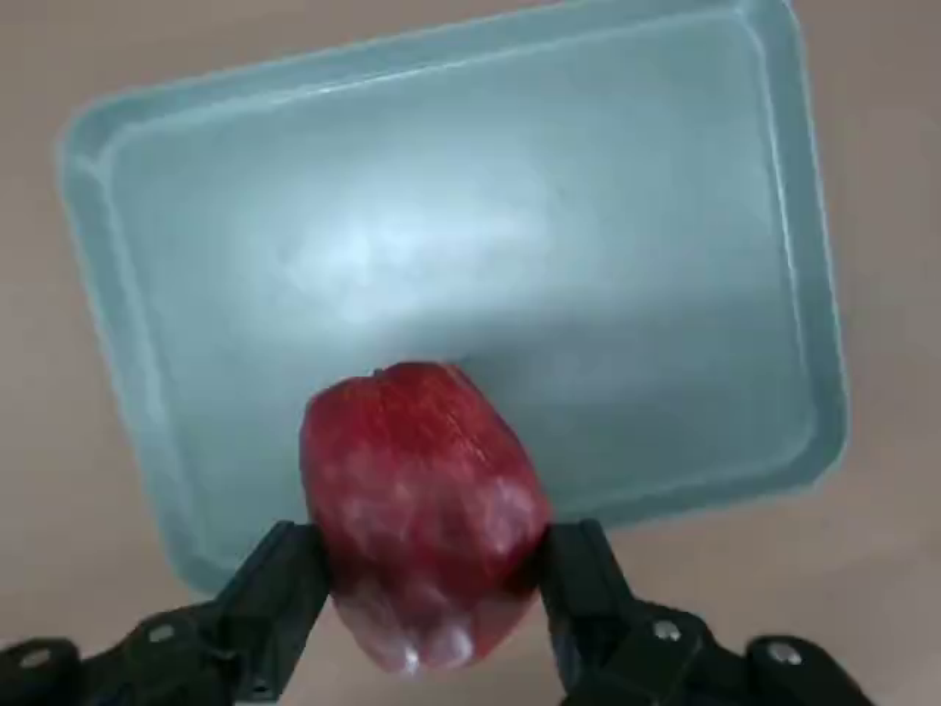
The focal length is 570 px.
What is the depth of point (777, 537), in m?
0.30
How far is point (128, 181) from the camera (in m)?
0.27
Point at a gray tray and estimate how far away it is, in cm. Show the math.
Position in the image: (485, 221)
Opposite edges: (108, 356), (826, 218)
Apparent size = √((826 − 108)² + (356 − 218)²) = 731 px
True size ≈ 36.3 cm
Depth = focal length × true size ÷ apparent size = 570 × 36.3 ÷ 731 = 28.3 cm
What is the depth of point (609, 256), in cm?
28.1
